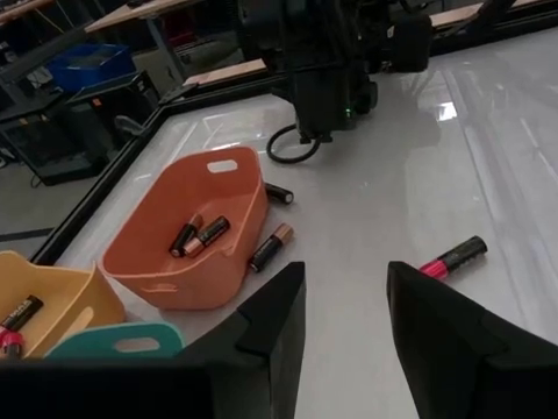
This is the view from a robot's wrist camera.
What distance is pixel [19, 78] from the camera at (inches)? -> The camera is 121.9 in from pixel [19, 78].
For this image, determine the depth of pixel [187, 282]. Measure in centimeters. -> About 28.1 cm from the camera.
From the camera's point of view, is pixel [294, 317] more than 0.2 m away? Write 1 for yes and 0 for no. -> 0
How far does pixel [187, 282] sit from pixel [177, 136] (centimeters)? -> Looks like 36.4 cm.
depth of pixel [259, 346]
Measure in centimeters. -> It's about 6.1 cm away.
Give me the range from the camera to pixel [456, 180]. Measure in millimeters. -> It's roughly 326 mm from the lens.
